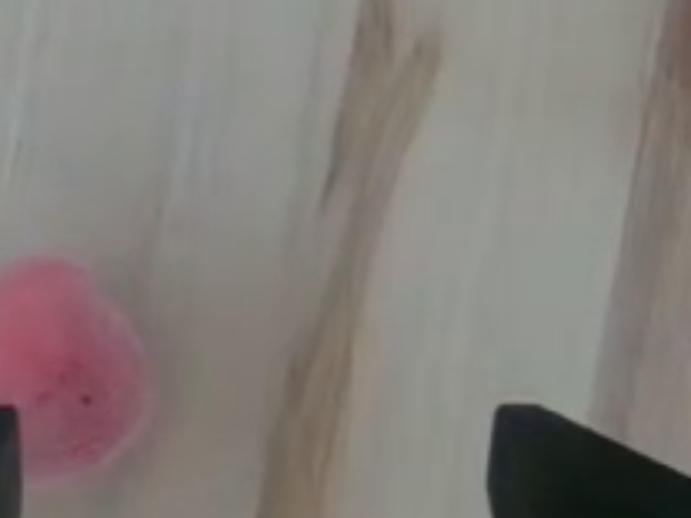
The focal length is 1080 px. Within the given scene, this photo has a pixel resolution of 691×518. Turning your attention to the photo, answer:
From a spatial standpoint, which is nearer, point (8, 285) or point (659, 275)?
point (8, 285)

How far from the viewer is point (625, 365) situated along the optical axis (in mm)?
176

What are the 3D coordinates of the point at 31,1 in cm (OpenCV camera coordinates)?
(-4.7, -3.9, 15.8)

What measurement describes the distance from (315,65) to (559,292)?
5.1cm

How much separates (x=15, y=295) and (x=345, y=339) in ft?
0.17

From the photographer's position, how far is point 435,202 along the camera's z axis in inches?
6.71

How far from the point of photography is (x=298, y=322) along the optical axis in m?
0.17

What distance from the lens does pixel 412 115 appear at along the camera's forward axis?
0.558 feet

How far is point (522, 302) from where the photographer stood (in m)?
0.17

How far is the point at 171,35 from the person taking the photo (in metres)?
0.16

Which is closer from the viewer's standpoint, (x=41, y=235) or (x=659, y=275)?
(x=41, y=235)

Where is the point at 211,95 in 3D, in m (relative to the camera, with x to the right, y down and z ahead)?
(-0.021, -0.025, 0.164)

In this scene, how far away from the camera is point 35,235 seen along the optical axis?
157 millimetres

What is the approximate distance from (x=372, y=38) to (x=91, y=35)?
0.04m

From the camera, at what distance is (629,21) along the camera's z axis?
0.585ft
